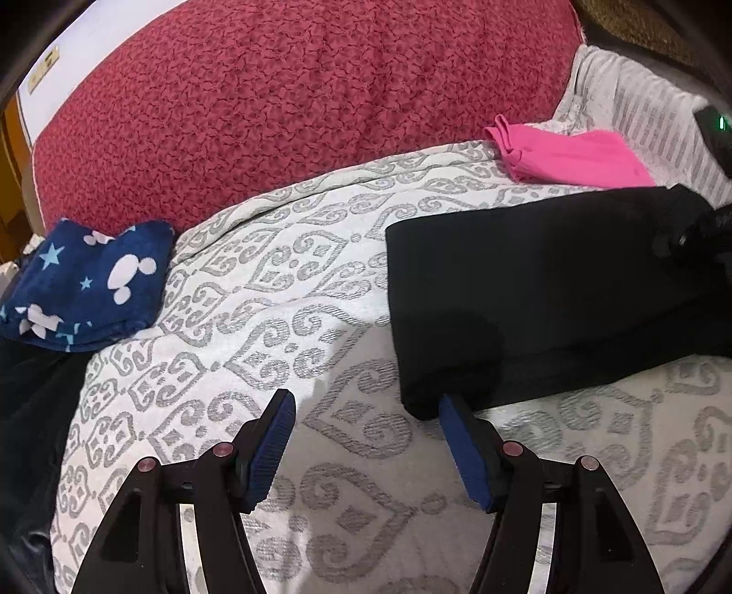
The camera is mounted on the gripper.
please estimate depth for the red blanket at column 298, row 92
[m] 0.303
I'd like the distance from the camera to the folded pink garment at column 572, row 156. [m] 0.287
Relative to the camera, is the spot at column 362, row 278 farther off than the spot at column 218, row 278? (yes/no) No.
Now find how far the folded pink garment at column 572, row 156 is from the red blanket at column 298, row 92. [m] 0.419
What depth would a depth sensor at the camera report for the spot at column 306, row 542? [m] 0.104
is the spot at column 532, row 441 further away than 0.08 meters from cam
(yes/no) Yes.
